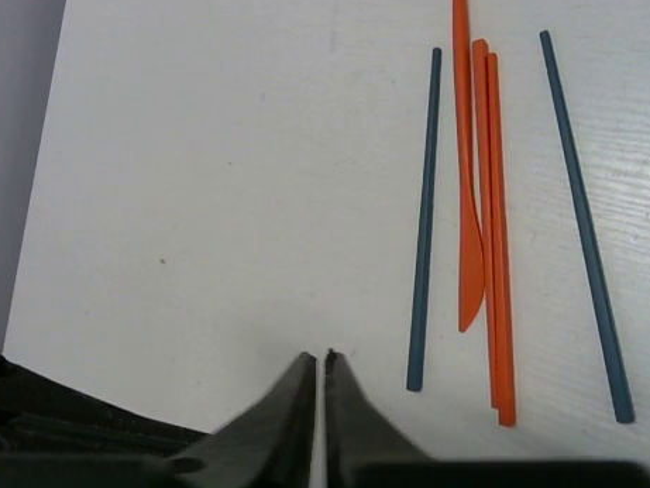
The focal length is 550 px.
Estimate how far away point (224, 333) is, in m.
0.396
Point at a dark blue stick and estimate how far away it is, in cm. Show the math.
Pixel: (618, 381)
Opposite edges: (548, 33), (626, 421)
Size in pixels = sqrt((626 - 548)^2 + (421 - 33)^2) = 396 px
Physical size: about 18.6 cm
Depth = focal length * physical size / size in pixels = 550 * 18.6 / 396 = 25.8 cm
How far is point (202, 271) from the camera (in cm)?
41.3
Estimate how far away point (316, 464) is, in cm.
7.7
